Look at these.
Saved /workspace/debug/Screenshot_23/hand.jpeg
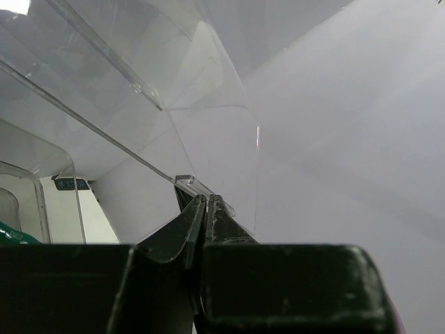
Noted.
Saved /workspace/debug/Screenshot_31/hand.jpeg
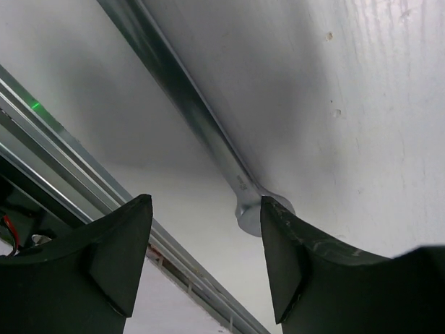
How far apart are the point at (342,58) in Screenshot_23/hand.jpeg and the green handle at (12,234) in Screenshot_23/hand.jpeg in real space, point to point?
75 cm
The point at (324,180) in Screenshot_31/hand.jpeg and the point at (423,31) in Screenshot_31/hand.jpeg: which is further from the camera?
the point at (324,180) in Screenshot_31/hand.jpeg
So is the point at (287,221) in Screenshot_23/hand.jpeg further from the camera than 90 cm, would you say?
no
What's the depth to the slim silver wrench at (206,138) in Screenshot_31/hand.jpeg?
14 cm
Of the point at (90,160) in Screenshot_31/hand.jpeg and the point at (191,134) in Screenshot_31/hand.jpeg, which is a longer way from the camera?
the point at (90,160) in Screenshot_31/hand.jpeg
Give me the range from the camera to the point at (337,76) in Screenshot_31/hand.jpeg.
12 cm
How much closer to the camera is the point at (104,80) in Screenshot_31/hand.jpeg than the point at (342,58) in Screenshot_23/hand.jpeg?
55 cm
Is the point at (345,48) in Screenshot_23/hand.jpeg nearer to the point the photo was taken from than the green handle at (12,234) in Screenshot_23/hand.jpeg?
no
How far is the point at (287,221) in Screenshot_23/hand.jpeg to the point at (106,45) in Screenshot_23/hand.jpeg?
52 cm
